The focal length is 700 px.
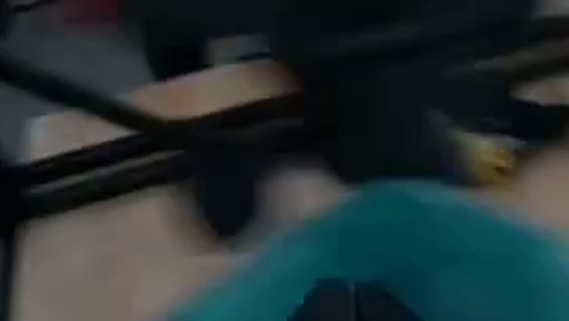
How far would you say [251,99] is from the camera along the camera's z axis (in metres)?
0.81

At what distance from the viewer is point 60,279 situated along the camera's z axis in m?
0.66

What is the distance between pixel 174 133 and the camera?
70.9 centimetres

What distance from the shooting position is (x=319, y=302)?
0.311 feet

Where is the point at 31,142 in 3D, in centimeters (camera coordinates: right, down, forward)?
(-30.2, -2.1, 82.3)

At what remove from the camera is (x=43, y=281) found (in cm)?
66.5

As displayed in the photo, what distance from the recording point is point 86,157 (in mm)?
763

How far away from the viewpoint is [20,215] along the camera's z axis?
725mm

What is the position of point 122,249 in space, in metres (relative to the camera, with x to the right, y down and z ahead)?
(-0.159, 0.088, 0.680)

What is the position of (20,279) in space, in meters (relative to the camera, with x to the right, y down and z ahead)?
(-0.260, 0.117, 0.673)

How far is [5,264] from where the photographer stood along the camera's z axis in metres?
0.69

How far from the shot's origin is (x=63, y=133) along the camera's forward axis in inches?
32.41
